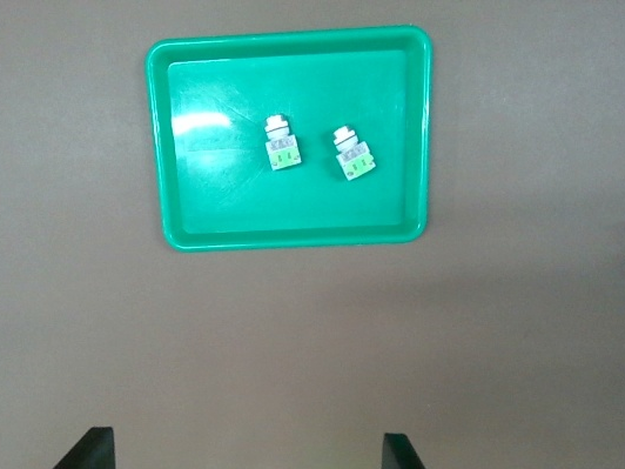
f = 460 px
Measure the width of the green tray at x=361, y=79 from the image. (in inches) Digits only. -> 13.2
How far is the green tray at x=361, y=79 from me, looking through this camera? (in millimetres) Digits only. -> 557
